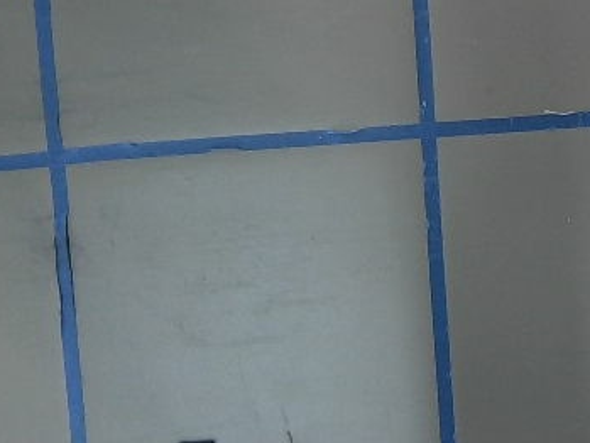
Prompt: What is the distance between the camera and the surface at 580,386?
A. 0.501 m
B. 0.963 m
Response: A

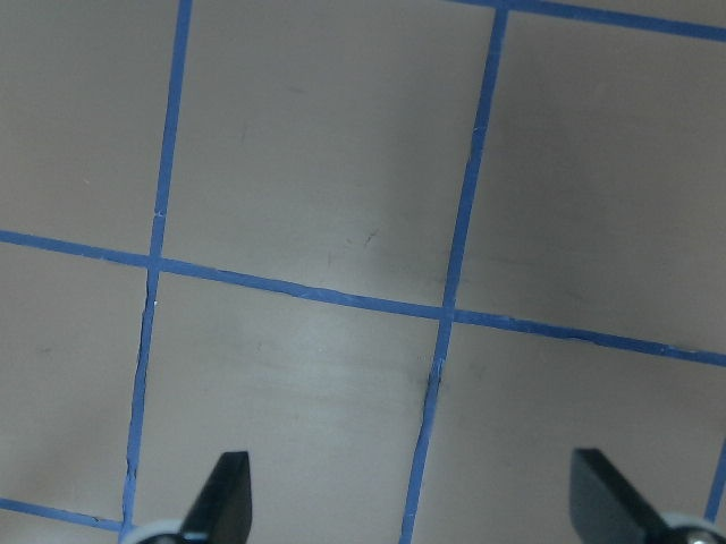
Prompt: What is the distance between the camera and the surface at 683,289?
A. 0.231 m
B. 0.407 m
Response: B

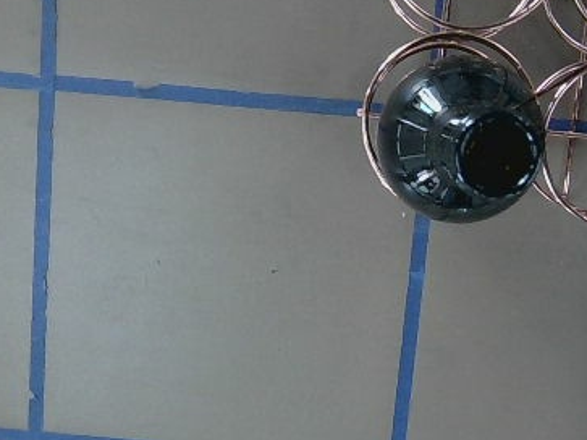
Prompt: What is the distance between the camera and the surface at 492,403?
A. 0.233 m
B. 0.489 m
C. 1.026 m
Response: B

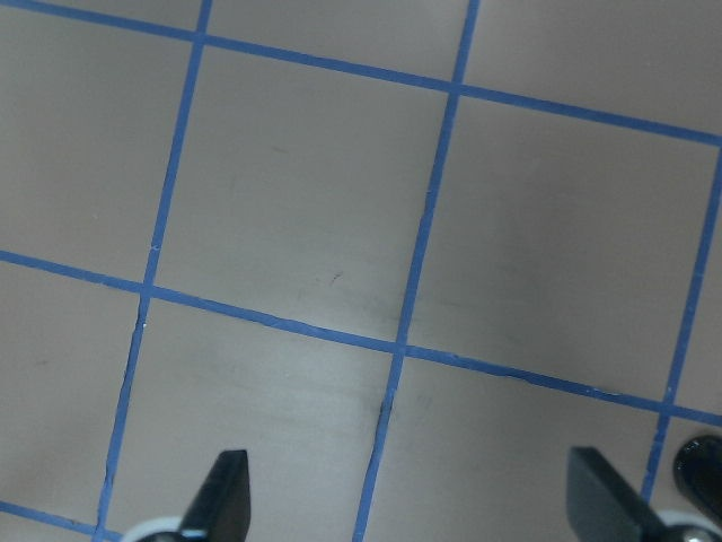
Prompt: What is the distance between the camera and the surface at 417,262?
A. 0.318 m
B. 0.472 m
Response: B

